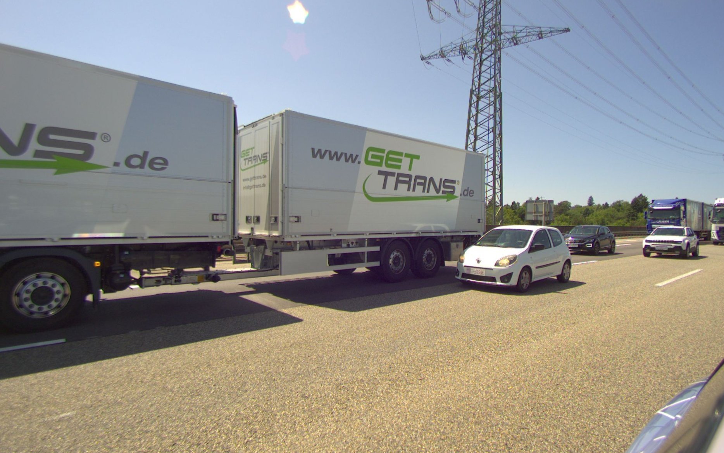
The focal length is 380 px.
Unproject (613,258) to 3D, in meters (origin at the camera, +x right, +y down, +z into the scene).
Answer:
(11.52, 1.39, 17.67)

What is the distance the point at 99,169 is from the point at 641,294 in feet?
34.3

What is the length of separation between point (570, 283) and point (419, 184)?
14.7 ft

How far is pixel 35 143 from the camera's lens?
199 inches

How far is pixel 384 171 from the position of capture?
9300 mm

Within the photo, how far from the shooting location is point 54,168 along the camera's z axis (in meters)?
5.21

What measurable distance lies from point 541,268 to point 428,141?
418cm

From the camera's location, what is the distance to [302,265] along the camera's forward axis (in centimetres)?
908

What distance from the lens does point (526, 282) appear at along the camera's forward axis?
8628 mm

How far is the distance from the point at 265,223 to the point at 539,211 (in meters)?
32.7

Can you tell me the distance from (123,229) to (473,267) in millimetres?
6945

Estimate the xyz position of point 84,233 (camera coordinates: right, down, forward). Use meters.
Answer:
(-3.91, 0.10, 5.41)

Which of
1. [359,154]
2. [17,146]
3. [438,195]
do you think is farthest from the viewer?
[438,195]

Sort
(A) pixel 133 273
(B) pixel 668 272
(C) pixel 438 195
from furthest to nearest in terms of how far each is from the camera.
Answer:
(B) pixel 668 272
(C) pixel 438 195
(A) pixel 133 273

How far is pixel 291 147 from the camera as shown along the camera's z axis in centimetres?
730

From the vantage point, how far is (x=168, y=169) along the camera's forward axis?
6148 millimetres

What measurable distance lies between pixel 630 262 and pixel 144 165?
687 inches

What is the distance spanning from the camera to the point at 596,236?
19.4 meters

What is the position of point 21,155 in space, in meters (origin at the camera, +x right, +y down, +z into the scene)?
(-4.42, -0.88, 4.97)

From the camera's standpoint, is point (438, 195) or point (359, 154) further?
point (438, 195)

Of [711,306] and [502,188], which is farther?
[502,188]

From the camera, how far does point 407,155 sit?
9909mm

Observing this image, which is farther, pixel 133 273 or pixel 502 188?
pixel 502 188
